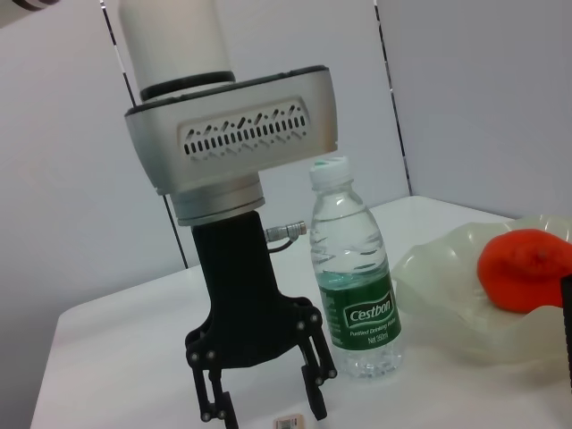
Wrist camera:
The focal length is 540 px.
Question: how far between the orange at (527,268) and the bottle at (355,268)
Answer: I'd say 15.3 cm.

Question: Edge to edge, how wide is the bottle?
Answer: About 5.8 cm, judging by the image.

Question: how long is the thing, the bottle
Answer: About 17.9 cm.

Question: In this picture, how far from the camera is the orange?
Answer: Roughly 45.6 cm.

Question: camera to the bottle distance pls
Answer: It's 41.7 cm away.

